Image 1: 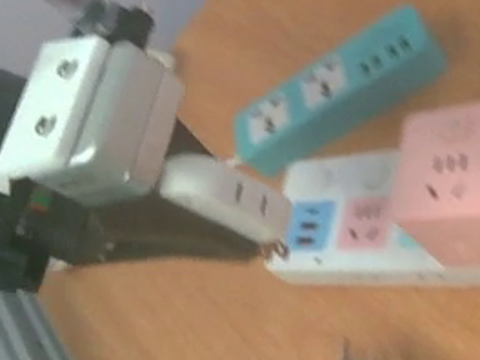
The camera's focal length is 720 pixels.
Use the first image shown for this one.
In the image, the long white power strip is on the right.
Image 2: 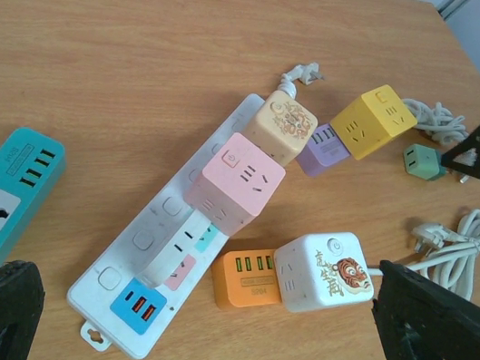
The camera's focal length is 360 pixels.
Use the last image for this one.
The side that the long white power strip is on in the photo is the left.
